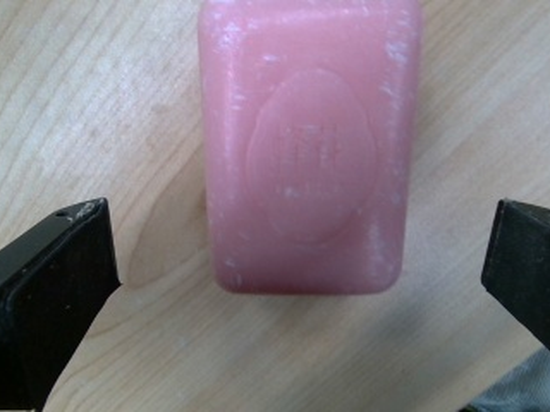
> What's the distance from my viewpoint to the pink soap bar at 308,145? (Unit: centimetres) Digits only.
8.8
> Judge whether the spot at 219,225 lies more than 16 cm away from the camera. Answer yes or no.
No.
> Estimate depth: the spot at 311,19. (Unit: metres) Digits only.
0.081
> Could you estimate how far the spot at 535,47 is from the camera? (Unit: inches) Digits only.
4.4
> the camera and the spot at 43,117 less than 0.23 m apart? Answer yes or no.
Yes.
